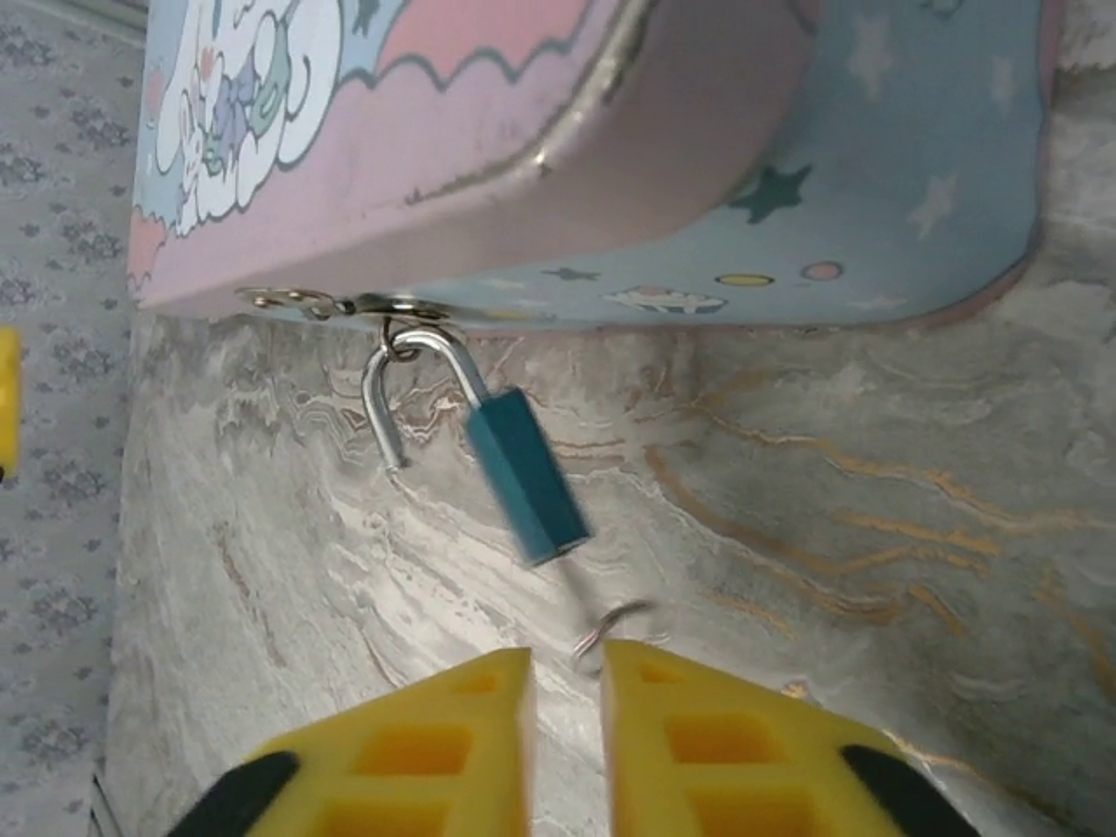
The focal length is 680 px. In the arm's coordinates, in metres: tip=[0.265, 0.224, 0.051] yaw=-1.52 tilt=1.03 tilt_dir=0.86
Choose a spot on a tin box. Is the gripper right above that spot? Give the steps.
Tin box: pixel (696, 156)
Spot straight below the gripper: (727, 648)
Offset right in the picture ≈ 0.046 m, after correcting for the viewing angle (in raw pixels, the point is left of the landing spot)
Offset up in the picture ≈ 0.047 m
Picture right, in the arm's axes = (cos(yaw), sin(yaw)) = (cos(-1.52), sin(-1.52)) = (0.051, -0.999)
Picture up, in the arm's axes = (-sin(yaw), cos(yaw)) = (0.999, 0.051)
Move = offset right × picture right + offset up × picture up = 0.046 × (0.051, -0.999) + 0.047 × (0.999, 0.051) = (0.049, -0.044) m
New position = tip + move = (0.265, 0.224) + (0.049, -0.044) = (0.314, 0.180) m
Distance to move = √(0.049² + (-0.044)²) = 0.066 m
Lined up (within 0.02 m)? 0.066 ≥ 0.02, so no
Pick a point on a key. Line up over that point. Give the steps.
Key: pixel (609, 623)
Spot straight below the gripper: (727, 648)
Offset right in the picture ≈ -0.029 m
Offset up in the picture ≈ 0.001 m
Picture right, in the arm's axes = (cos(yaw), sin(yaw)) = (cos(-1.52), sin(-1.52)) = (0.051, -0.999)
Picture up, in the arm's axes = (-sin(yaw), cos(yaw)) = (0.999, 0.051)
Move = offset right × picture right + offset up × picture up = -0.029 × (0.051, -0.999) + 0.001 × (0.999, 0.051) = (0.000, 0.029) m
New position = tip + move = (0.265, 0.224) + (0.000, 0.029) = (0.265, 0.253) m
Distance to move = √(0.000² + 0.029²) = 0.029 m
Lined up before the move (within 0.02 m)? 0.029 ≥ 0.02, so no
